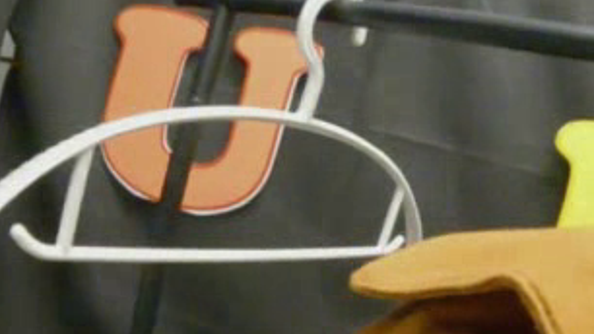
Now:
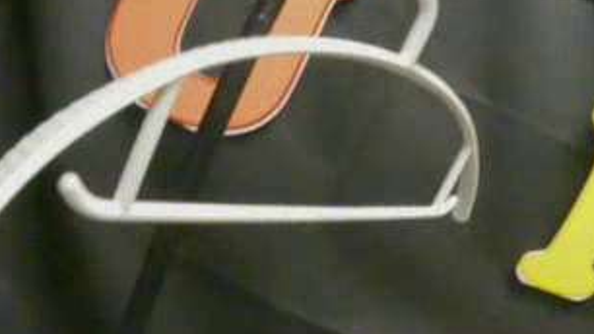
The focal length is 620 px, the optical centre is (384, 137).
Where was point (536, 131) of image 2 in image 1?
[507, 167]
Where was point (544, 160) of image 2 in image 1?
[518, 193]
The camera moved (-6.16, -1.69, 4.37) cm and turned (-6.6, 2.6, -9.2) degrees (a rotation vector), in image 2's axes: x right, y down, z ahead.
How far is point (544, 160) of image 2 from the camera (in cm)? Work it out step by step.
Same point in image 1: (518, 193)
Lens distortion: too large to triangulate
Estimated depth ≈ 68.0 cm
